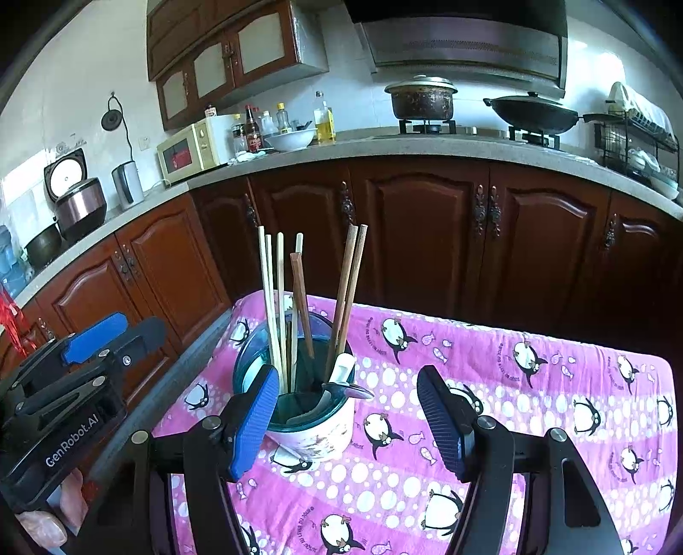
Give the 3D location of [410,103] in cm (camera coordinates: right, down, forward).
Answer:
(21.1, -63.9, 64.2)

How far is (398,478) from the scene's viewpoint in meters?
0.240

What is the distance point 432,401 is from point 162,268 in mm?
1199

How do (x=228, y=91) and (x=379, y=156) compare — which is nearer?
(x=379, y=156)

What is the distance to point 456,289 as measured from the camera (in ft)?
2.628

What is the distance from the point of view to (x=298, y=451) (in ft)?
0.782

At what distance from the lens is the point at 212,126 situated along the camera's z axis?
0.967 metres

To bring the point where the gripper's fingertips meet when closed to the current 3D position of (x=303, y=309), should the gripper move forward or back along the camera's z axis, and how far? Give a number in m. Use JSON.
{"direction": "forward", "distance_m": 0.132}

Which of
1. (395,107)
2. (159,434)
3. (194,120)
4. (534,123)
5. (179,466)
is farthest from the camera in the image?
(194,120)

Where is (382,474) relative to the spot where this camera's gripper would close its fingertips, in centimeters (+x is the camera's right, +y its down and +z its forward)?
(4.1, 15.4, 11.8)

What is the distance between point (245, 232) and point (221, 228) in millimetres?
157

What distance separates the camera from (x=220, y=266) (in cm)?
122.2

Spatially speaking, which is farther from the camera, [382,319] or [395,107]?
[395,107]

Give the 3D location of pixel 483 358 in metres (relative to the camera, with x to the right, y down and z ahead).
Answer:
(0.186, 0.074, 0.312)

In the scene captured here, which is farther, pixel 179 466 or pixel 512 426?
pixel 512 426

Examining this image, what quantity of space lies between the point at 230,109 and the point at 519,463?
1.887 m

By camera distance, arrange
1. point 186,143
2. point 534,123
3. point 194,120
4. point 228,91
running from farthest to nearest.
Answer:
point 194,120 → point 186,143 → point 228,91 → point 534,123

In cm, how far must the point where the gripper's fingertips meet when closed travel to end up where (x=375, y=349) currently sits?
25.2

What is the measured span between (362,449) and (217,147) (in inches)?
54.76

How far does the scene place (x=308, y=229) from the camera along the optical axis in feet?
2.928

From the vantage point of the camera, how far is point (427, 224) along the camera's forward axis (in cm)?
71.7

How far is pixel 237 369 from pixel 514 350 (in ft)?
1.114

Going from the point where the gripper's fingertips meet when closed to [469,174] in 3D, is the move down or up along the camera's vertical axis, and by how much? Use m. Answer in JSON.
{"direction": "up", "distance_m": 0.376}

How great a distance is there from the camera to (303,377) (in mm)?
284

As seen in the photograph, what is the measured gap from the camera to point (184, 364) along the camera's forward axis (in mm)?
1119

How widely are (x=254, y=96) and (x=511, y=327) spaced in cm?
173.8

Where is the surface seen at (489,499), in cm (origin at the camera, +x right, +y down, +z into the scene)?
(3.6, 4.9, 4.4)
